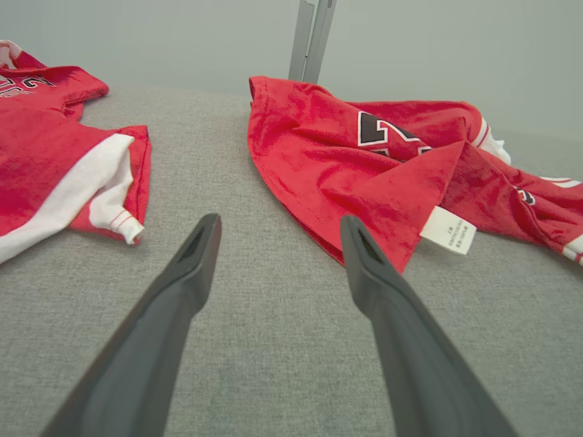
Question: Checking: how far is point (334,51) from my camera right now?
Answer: roughly 683 mm

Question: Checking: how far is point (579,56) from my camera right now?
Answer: roughly 747 mm

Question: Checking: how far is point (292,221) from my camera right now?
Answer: roughly 227 mm

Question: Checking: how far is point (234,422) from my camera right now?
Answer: roughly 139 mm

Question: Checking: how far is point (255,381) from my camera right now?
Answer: roughly 151 mm

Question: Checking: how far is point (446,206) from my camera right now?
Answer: roughly 257 mm

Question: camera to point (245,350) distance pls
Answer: roughly 160 mm

